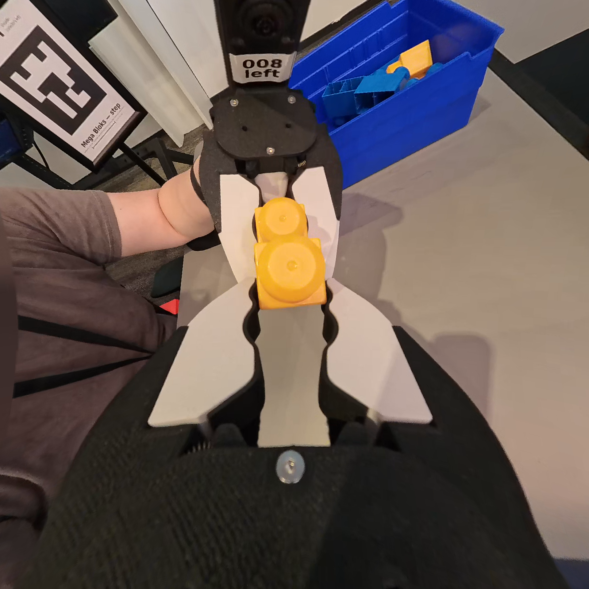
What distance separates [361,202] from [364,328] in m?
0.322

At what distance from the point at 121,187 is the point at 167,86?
0.995 metres

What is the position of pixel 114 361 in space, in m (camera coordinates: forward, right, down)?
(0.368, -0.268, 0.100)

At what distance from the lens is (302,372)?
0.304 m

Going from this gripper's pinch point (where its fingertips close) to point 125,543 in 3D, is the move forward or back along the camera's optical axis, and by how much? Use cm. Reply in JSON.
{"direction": "back", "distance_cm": 10.5}

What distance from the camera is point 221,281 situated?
1.379ft

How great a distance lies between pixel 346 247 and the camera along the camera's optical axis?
13.71 inches

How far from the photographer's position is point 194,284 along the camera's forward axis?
444 mm

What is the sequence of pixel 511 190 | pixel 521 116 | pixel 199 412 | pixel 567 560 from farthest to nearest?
pixel 521 116 > pixel 511 190 > pixel 567 560 > pixel 199 412

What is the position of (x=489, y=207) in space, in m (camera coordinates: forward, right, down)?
(0.291, 0.230, -0.103)

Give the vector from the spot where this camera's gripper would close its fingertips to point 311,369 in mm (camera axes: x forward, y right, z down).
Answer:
(156, 22, 98)

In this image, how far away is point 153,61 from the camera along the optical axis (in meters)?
1.961

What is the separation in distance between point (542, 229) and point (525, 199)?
0.142 ft

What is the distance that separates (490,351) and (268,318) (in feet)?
0.835

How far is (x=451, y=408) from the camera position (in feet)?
0.214

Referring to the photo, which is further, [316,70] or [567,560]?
[316,70]

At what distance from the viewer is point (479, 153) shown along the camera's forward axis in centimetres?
32.3

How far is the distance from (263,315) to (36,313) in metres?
0.281

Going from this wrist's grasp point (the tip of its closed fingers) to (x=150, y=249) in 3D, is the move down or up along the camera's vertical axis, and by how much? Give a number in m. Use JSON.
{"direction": "up", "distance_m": 0.072}

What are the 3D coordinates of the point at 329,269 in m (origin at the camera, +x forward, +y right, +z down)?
(0.175, 0.025, -0.018)

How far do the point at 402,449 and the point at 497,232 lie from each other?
1.042 feet

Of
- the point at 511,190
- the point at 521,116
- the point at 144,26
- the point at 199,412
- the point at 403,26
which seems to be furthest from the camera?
the point at 144,26

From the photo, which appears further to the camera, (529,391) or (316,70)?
(316,70)

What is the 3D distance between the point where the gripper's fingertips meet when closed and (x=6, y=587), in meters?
0.331

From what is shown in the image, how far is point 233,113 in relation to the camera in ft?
0.553

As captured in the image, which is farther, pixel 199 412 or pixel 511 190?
pixel 511 190

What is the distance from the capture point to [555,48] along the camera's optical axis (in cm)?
33.8
